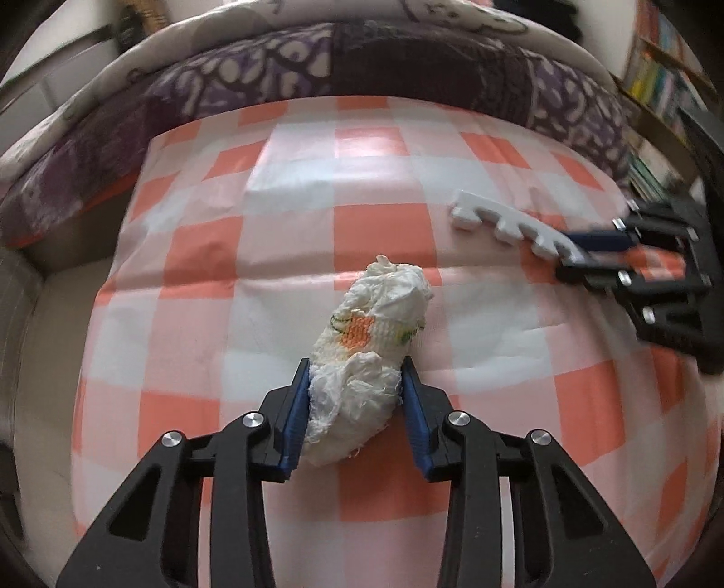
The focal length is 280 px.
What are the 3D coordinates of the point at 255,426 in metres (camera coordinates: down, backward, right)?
(0.039, -0.072, -0.032)

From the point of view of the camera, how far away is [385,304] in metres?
0.105

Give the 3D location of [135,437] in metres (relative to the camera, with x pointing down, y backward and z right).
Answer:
(0.079, -0.101, -0.126)

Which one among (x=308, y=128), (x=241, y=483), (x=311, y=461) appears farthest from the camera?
(x=308, y=128)

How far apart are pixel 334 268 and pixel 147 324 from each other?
12.3cm

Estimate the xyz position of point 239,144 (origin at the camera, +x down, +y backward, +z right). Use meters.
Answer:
(-0.146, -0.223, -0.118)

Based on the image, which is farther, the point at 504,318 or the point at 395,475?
the point at 504,318

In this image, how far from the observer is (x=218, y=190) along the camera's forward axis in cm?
18.2

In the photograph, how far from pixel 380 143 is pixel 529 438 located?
0.221 metres

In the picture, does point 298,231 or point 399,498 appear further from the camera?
point 298,231

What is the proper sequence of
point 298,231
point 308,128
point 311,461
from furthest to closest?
point 308,128
point 298,231
point 311,461

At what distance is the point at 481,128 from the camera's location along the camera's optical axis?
0.774 feet

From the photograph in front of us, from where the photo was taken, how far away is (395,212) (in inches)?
6.37

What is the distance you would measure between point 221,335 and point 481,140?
0.264m

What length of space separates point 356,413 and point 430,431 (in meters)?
0.028

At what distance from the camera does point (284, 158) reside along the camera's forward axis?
0.198m

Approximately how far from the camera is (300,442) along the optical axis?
8.2 cm

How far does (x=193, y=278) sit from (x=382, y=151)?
0.164m

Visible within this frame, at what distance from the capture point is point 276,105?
0.849 feet

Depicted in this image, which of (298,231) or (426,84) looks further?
(426,84)

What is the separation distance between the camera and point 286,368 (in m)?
0.124

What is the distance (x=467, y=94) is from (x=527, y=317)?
0.291 m

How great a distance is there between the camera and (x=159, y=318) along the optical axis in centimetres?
13.6
